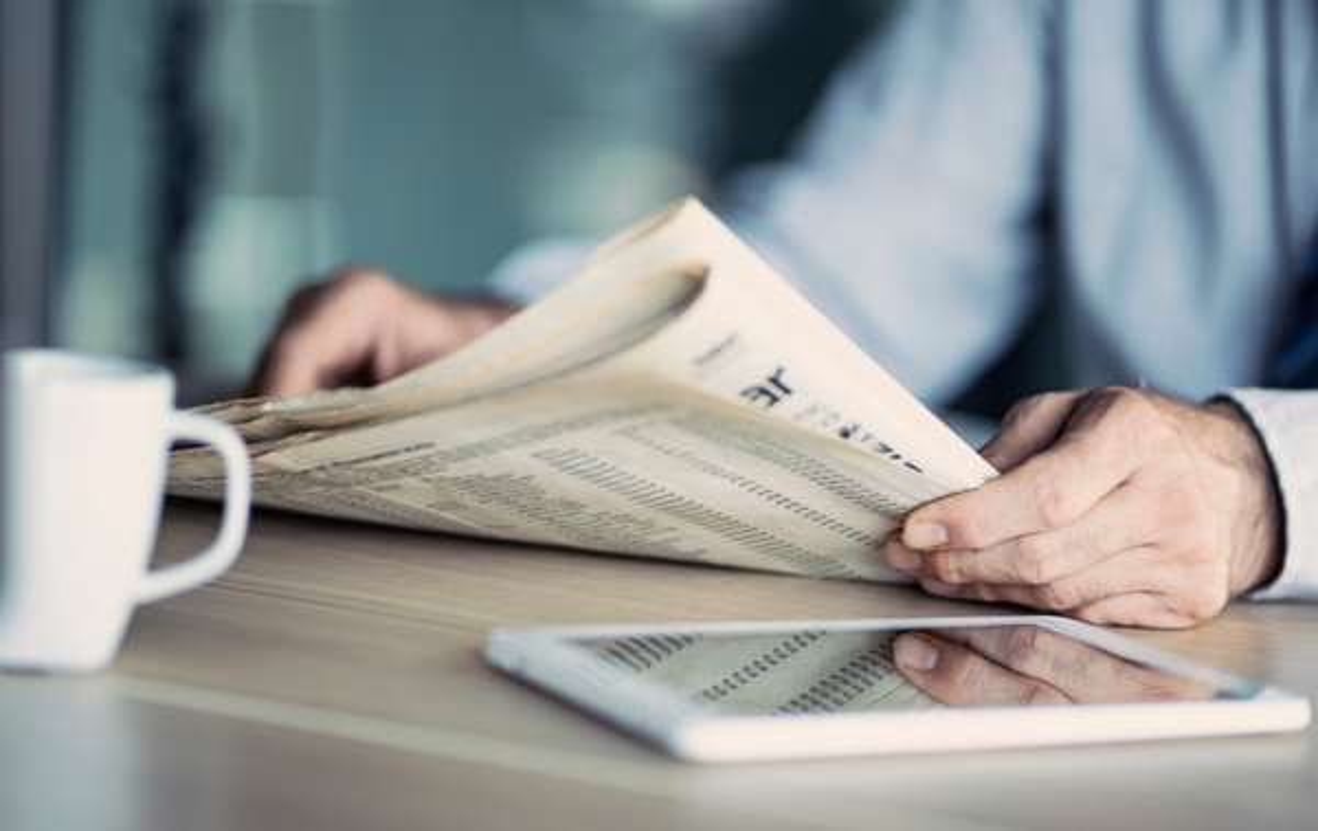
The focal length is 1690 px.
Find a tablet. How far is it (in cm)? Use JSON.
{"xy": [875, 695], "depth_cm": 44.7}
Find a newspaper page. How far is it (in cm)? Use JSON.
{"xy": [631, 440], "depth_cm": 53.5}
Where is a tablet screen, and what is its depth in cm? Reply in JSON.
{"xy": [879, 671], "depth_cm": 47.1}
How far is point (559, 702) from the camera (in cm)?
44.4
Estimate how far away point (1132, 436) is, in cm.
59.5
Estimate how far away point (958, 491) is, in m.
0.568
